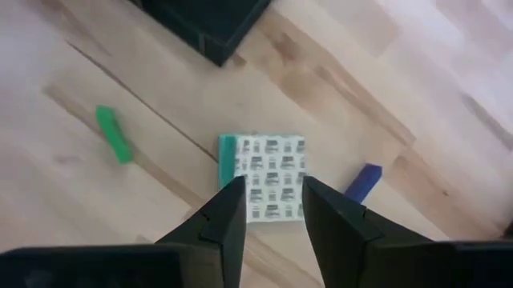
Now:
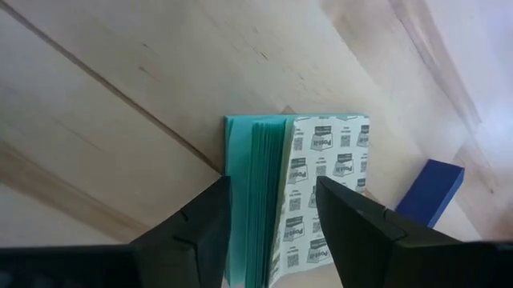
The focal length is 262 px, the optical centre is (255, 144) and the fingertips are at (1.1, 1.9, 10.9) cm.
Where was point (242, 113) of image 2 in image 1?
[230, 133]
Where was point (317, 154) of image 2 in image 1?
[269, 155]
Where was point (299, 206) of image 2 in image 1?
[258, 183]
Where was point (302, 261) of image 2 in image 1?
[261, 215]
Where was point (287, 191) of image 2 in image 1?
[250, 174]
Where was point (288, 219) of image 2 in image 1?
[252, 190]
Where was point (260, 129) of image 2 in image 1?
[233, 141]
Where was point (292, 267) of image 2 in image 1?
[255, 218]
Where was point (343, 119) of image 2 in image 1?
[285, 137]
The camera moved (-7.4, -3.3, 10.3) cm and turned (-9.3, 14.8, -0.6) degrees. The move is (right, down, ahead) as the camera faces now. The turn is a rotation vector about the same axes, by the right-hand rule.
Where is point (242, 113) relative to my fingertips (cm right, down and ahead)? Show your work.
Match in image 1: (230, 133)
Lens distortion: small
Corrected for the turn = (230, 133) rotated by (9.3, -14.8, 0.6) degrees = (157, 87)
Parallax in x = 157 - 242 = -85 px
Pixels from centre = 157 - 255 = -98 px
Depth = (focal length * move right - pixels from centre * move ahead) / parallax = (262 * (-7.4) - (-98) * 10.3) / (-85) = (-1938.8 - (-1009.4)) / (-85) = -929.4 / (-85) = 10.9 cm
Right of the camera = (x - centre x) * depth / focal length = (242 - 255) * 10.9 / 262 = -0.5 cm
Down from the camera = (y - centre y) * depth / focal length = (113 - 144) * 10.9 / 262 = -1.3 cm
From the fingertips = (right, down, depth) - fingertips = (-0.5, -1.3, 10.9) - (1.1, 1.9, 10.9) = (-1.6, -3.2, 0.0) cm
If I closed now, would that point be between the fingertips? no
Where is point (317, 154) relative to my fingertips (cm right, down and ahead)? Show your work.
Match in image 1: (269, 155)
Lens distortion: small
Corrected for the turn = (269, 155) rotated by (9.3, -14.8, 0.6) degrees = (200, 112)
Parallax in x = 200 - 317 = -117 px
Pixels from centre = 200 - 255 = -55 px
Depth = (focal length * move right - pixels from centre * move ahead) / parallax = (262 * (-7.4) - (-55) * 10.3) / (-117) = (-1938.8 - (-566.5)) / (-117) = -1372.3 / (-117) = 11.7 cm
Right of the camera = (x - centre x) * depth / focal length = (317 - 255) * 11.7 / 262 = 2.8 cm
Down from the camera = (y - centre y) * depth / focal length = (154 - 144) * 11.7 / 262 = 0.4 cm
From the fingertips = (right, down, depth) - fingertips = (2.8, 0.4, 11.7) - (1.1, 1.9, 10.9) = (1.7, -1.5, 0.8) cm
If I closed now, would that point be between the fingertips? maybe
